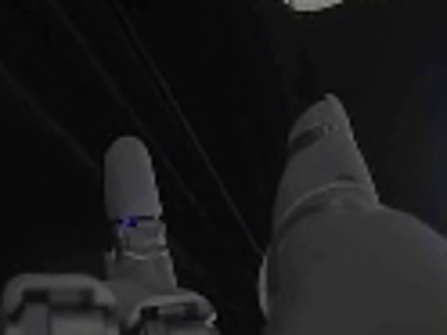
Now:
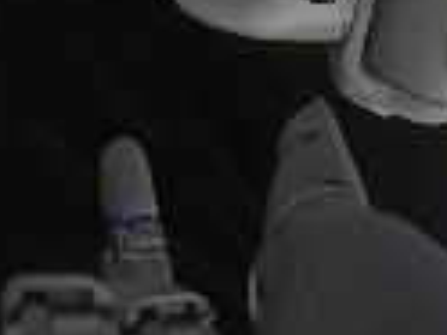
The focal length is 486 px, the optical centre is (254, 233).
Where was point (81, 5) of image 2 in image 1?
out of view
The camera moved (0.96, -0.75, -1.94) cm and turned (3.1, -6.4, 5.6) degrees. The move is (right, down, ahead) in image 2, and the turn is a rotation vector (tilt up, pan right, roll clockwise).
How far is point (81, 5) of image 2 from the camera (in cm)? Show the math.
In image 1: out of view, so can't triangulate
Depth ≈ 70.3 cm
